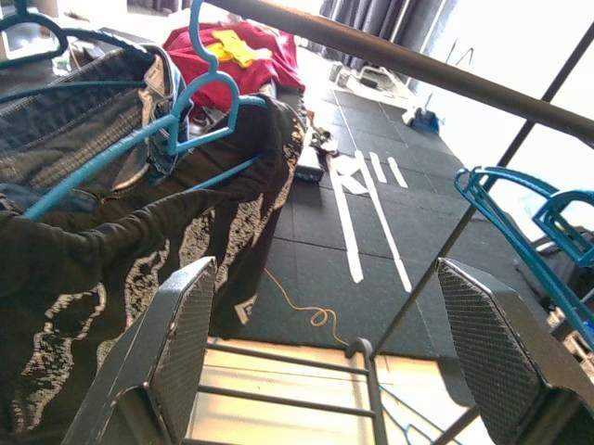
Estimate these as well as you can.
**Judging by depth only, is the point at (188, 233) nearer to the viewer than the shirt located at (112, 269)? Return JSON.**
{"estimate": false}

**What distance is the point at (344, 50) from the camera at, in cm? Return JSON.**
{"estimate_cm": 23}

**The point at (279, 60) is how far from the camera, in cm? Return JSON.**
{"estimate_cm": 142}

